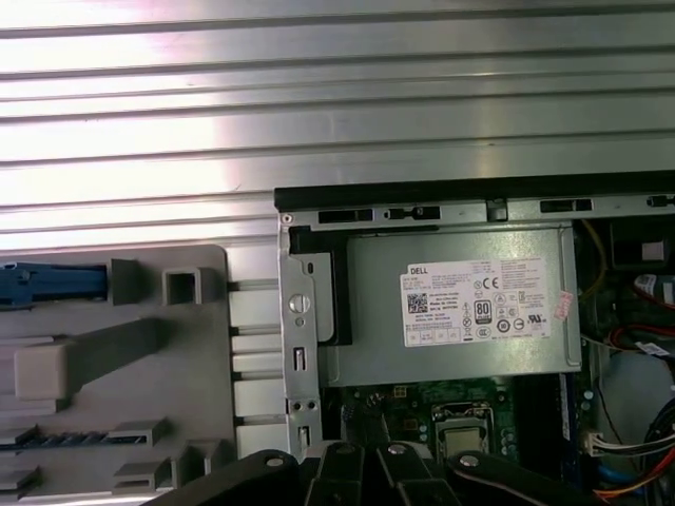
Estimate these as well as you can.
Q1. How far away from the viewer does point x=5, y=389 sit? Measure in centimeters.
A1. roughly 35.4 cm

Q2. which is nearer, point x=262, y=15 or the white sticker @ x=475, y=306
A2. the white sticker @ x=475, y=306

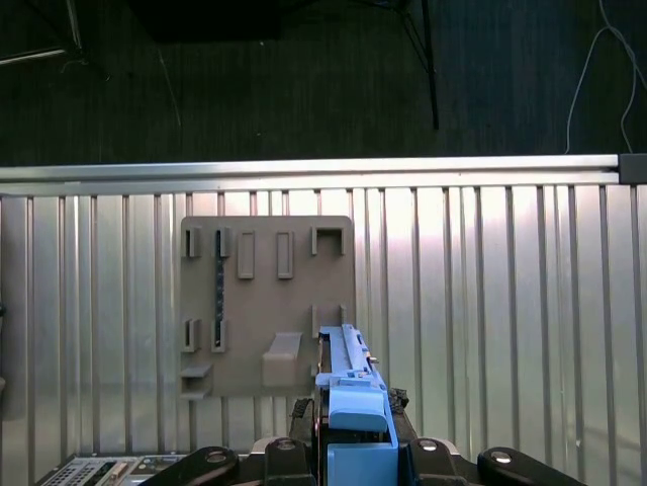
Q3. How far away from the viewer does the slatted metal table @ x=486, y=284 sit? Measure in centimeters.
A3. roughly 49.4 cm

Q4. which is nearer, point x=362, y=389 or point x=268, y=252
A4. point x=362, y=389

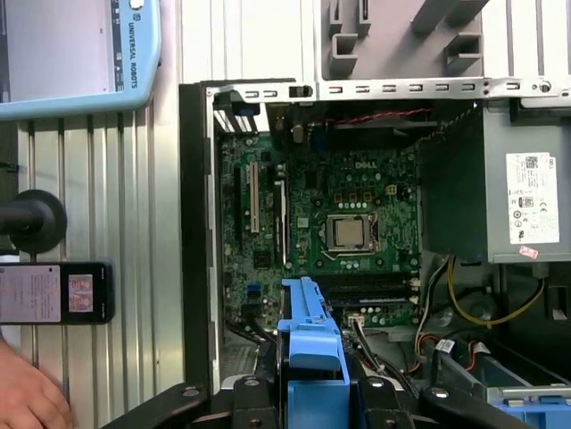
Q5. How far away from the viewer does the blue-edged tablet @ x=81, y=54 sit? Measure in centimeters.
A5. roughly 43.6 cm

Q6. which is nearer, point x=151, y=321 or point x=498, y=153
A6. point x=498, y=153

